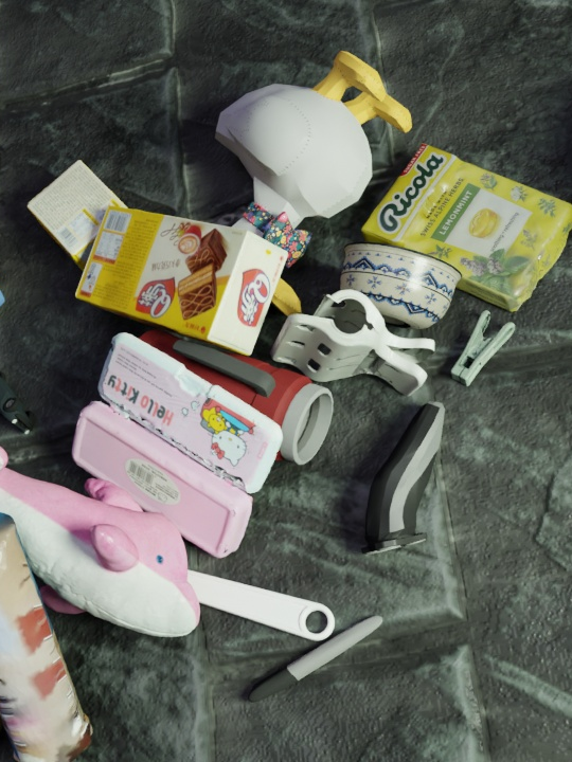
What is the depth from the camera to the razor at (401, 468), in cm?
88.7
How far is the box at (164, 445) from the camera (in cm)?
92.4
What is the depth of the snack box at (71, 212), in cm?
111.1
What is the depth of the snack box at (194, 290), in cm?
98.2
